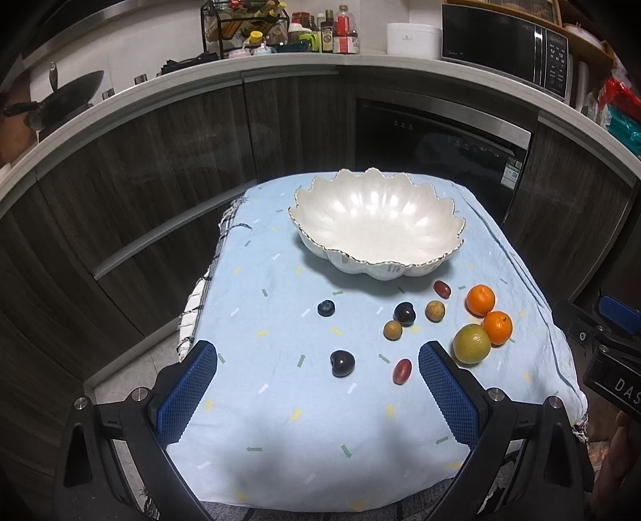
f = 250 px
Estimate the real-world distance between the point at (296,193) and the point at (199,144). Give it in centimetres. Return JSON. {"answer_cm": 35.2}
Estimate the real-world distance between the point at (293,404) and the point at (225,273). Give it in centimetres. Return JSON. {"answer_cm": 22.4}
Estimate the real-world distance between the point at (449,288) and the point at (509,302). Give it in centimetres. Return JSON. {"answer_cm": 11.5}
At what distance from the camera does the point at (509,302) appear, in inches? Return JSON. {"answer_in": 11.6}
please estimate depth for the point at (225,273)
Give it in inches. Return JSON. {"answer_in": 14.3}
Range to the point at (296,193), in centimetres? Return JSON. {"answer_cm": 40.3}
